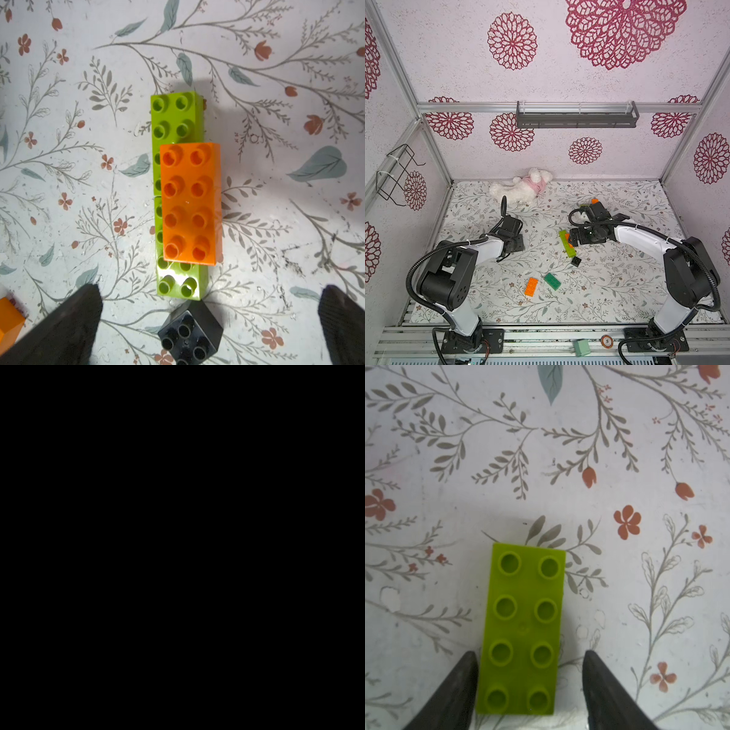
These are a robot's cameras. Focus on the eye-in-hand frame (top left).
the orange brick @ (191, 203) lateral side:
left
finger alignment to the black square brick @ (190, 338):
left: 15 millimeters / down: 77 millimeters
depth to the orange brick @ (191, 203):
128 millimeters
